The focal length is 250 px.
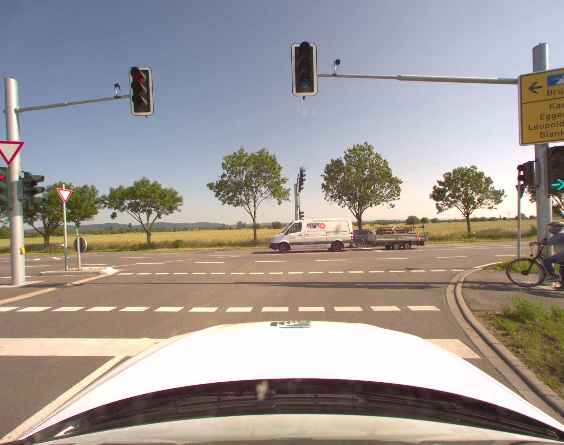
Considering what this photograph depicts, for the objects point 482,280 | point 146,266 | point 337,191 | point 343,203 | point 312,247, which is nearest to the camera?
point 482,280

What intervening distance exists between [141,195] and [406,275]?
35.6 metres

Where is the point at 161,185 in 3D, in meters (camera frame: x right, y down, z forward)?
(-15.64, -4.70, 33.17)

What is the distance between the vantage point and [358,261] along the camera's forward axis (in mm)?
11452

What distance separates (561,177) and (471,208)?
39.5 feet

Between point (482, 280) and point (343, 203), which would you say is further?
point (343, 203)

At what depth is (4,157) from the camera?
7590 mm

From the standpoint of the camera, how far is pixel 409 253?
14285 mm

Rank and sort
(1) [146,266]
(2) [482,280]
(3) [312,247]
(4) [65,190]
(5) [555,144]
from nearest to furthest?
(2) [482,280]
(5) [555,144]
(4) [65,190]
(1) [146,266]
(3) [312,247]

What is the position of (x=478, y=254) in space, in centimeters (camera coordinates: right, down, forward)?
(1025, 166, 1285)

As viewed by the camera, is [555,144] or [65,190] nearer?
[555,144]

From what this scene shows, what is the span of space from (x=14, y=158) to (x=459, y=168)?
40.3 meters

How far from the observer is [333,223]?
17.4m

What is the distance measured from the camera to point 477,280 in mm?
6730

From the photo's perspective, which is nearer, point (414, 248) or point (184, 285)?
point (184, 285)

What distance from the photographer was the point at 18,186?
7658 mm

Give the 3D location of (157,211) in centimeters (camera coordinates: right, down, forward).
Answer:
(-1618, -144, 3311)

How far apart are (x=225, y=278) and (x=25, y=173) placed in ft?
24.1

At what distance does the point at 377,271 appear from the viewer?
28.2 feet

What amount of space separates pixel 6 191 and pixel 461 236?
40.5 metres

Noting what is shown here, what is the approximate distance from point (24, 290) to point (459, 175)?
131 feet

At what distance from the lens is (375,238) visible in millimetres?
17946

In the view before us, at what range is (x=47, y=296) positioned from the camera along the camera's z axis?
6282 millimetres
